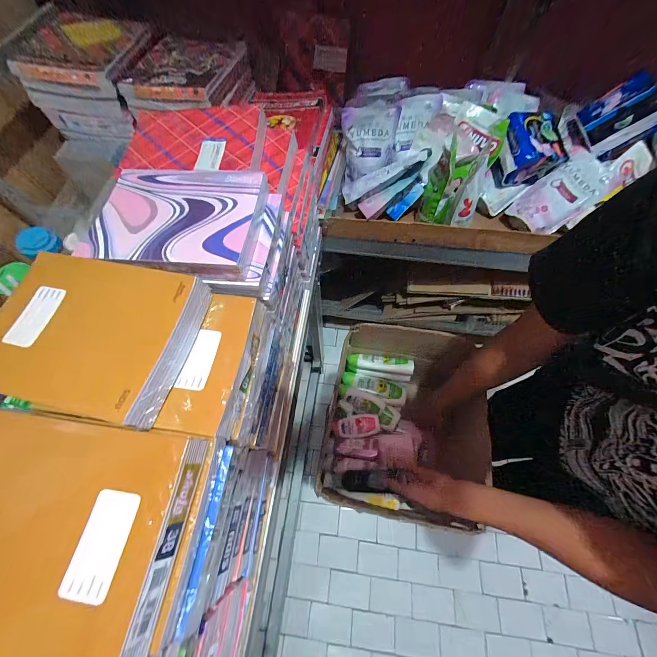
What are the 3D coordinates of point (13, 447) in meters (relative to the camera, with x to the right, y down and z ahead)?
(-0.292, 0.110, 0.270)

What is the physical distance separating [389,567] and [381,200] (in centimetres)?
124.6

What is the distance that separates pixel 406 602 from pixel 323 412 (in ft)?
2.33

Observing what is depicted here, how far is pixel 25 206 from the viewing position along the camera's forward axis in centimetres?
58.1

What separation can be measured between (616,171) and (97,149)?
117.4 centimetres

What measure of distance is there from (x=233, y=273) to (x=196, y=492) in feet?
0.76

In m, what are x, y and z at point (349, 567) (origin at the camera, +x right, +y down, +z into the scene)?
(0.077, 0.879, 1.072)

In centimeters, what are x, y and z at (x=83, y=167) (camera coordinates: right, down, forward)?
(-57.0, -37.5, 67.7)

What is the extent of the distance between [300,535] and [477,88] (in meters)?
1.47

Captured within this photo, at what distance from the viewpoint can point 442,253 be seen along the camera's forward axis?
0.77m

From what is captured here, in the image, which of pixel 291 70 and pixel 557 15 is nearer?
pixel 557 15

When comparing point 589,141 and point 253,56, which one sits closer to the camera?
point 589,141

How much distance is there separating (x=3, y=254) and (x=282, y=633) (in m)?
1.36

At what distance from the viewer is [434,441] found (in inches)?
29.23

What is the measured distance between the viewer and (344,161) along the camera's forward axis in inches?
30.11

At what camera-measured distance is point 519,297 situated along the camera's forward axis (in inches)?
34.68

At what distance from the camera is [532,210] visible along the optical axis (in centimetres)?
68.5

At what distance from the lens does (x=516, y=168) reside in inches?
25.78

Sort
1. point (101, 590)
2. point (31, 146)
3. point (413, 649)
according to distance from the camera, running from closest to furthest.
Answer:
point (101, 590) → point (31, 146) → point (413, 649)

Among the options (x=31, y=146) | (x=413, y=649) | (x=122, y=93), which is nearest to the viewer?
(x=122, y=93)

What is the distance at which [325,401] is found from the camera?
4.335 feet

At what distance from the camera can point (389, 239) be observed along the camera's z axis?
0.75 metres
